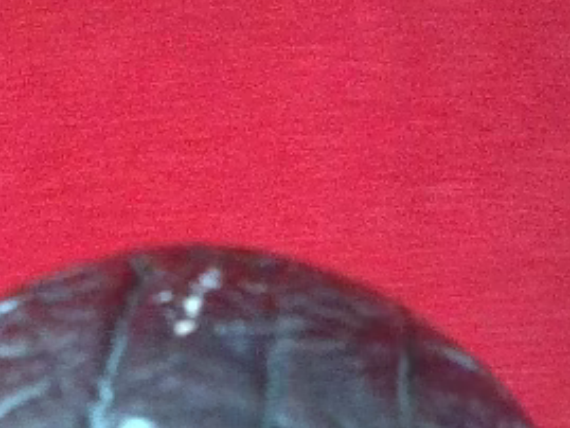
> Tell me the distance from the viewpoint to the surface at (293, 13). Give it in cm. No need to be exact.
28 centimeters
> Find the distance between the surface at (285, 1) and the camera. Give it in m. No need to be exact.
0.28 meters
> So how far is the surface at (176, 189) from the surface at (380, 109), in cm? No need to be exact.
5 centimeters
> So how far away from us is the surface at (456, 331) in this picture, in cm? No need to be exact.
29 centimeters
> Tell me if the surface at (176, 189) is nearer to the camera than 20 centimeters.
nope
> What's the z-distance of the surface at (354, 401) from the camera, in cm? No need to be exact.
9 centimeters
